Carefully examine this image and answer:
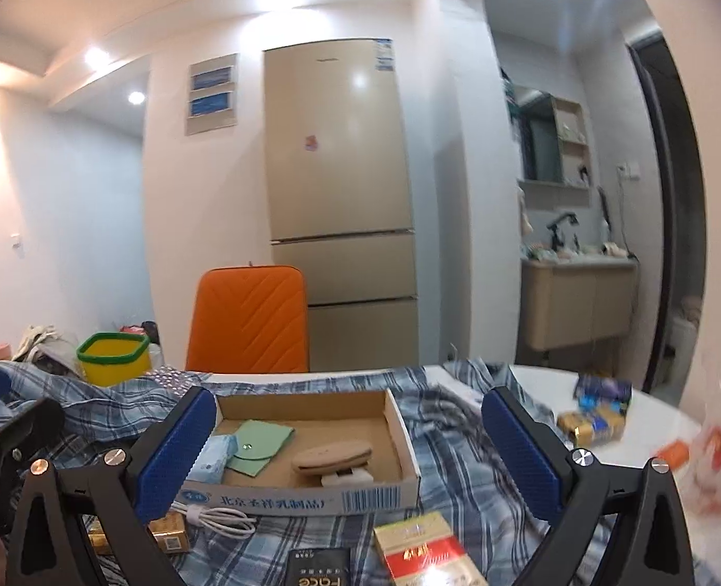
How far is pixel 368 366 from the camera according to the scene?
1.227 meters

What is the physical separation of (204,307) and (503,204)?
1176mm

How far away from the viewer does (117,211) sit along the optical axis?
2.521 metres

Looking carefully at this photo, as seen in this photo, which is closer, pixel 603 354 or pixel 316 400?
pixel 316 400

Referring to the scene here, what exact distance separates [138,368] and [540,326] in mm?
1503

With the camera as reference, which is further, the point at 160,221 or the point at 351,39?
the point at 160,221

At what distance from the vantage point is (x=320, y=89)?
1026 millimetres

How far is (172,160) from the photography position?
1.508 metres

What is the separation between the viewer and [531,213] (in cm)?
163.8

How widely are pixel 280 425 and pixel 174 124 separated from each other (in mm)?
1878

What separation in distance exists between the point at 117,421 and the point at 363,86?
1.244 meters

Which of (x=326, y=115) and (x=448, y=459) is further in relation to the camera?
(x=326, y=115)

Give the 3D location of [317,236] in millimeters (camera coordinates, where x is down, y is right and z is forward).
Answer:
(-202, -153, 1131)

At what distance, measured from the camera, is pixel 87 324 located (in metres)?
2.174

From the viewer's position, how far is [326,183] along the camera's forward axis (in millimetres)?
1096

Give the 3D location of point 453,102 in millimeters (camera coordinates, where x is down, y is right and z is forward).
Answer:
(-832, 410, 1176)

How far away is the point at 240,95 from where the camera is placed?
1460mm
